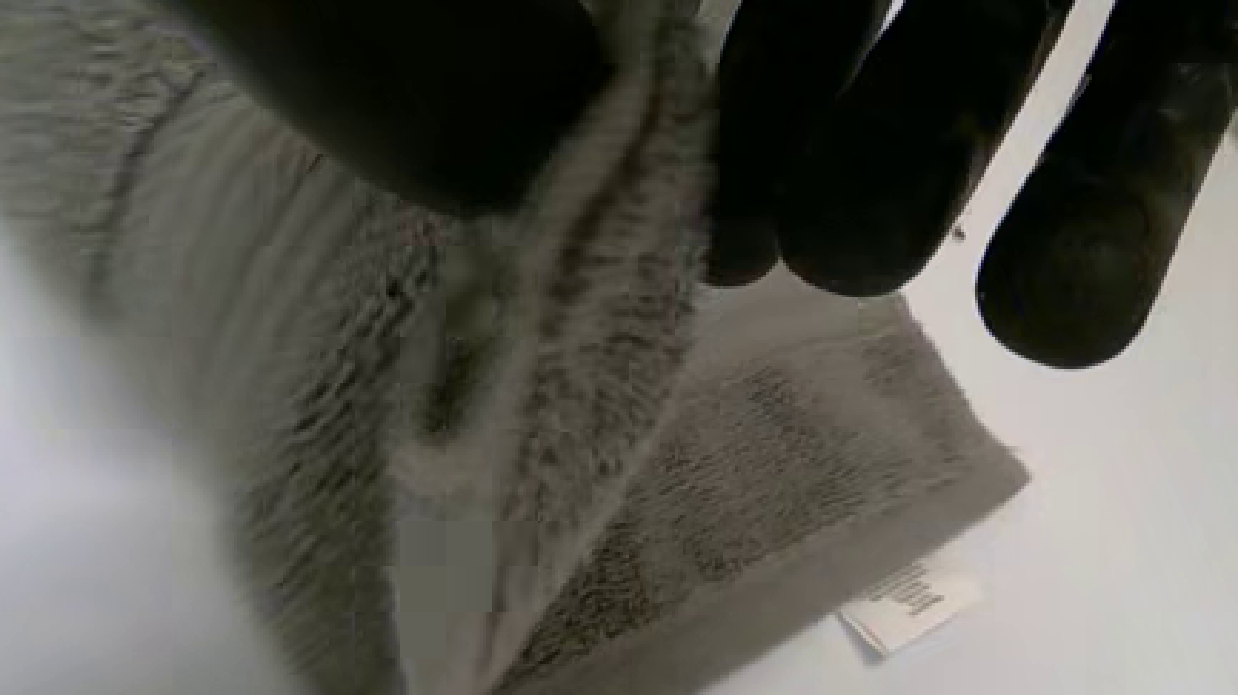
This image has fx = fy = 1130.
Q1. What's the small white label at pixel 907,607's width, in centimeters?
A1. Best guess: 1.9 cm.

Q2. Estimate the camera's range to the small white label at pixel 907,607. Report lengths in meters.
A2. That's 0.323 m.

